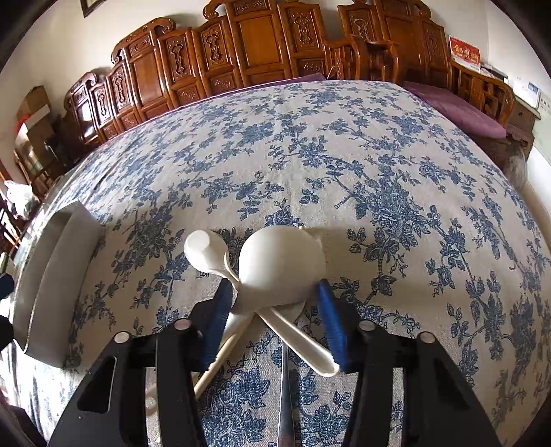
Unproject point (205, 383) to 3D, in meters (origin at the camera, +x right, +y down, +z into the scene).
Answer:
(-0.041, 0.091, 0.098)

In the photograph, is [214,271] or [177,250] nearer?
[214,271]

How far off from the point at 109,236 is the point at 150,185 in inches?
3.57

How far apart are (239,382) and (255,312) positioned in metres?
0.05

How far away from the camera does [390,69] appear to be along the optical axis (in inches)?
18.65

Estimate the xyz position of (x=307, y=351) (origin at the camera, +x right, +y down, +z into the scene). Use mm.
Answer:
(18, 65, 102)

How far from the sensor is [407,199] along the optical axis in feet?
0.52

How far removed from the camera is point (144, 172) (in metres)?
0.28

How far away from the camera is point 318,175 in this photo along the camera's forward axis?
0.642 ft

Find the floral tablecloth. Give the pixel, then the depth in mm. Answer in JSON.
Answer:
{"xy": [344, 155], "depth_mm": 208}

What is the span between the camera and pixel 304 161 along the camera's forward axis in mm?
214

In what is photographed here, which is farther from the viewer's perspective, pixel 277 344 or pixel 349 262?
pixel 349 262

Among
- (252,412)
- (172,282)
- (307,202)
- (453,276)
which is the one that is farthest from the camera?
(307,202)

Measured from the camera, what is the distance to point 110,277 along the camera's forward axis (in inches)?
6.50

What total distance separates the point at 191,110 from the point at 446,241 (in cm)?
57.1

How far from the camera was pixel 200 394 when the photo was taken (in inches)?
3.74

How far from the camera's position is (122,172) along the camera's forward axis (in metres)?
0.32

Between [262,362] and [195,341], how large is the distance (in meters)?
0.06
